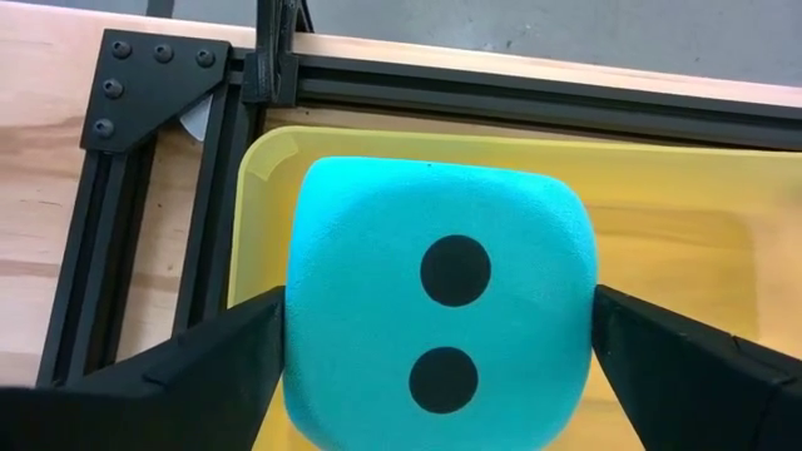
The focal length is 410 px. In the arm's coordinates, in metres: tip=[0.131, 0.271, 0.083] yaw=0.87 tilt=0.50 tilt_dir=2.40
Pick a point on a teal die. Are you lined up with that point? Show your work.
Teal die: at (439, 315)
Going straight down, the gripper lands at: (442, 299)
Offset right in the picture ≈ -0.002 m
Offset up in the picture ≈ -0.003 m
Picture right, in the arm's axes = (cos(yaw), sin(yaw)) = (cos(0.87), sin(0.87)) = (0.645, 0.764)
Picture up, in the arm's axes = (-sin(yaw), cos(yaw)) = (-0.764, 0.645)
Move = offset right × picture right + offset up × picture up = -0.002 × (0.645, 0.764) + (-0.003) × (-0.764, 0.645) = (0.001, -0.003) m
New position = tip + move = (0.131, 0.271) + (0.001, -0.003) = (0.132, 0.268) m
Distance to move = √(0.001² + (-0.003)²) = 0.003 m
Lined up (within 0.02 m)? 0.003 < 0.02, so yes
